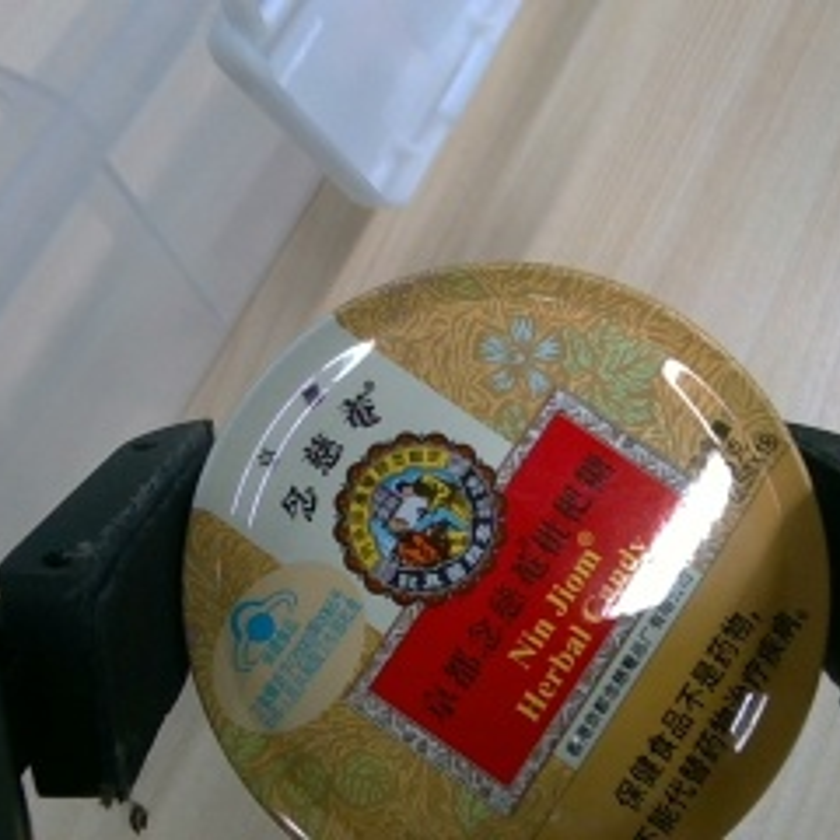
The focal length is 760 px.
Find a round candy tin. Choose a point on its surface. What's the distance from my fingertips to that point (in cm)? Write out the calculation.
Where the fingertips would meet: pixel (488, 470), depth ≈ 11.4 cm
Round candy tin: pixel (509, 544), depth ≈ 7.8 cm
Forward = object depth − fingertip depth = 7.8 − 11.4 = -3.6 cm
Right of the fingertips ≈ -0.1 cm
Down from the fingertips ≈ 0.5 cm
Total distance = √(forward² + right² + down²) = √((-3.6)² + (-0.1)² + 0.5²) = 3.6 cm
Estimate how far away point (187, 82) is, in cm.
22.4
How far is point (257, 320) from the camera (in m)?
0.206
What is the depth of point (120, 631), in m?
0.070
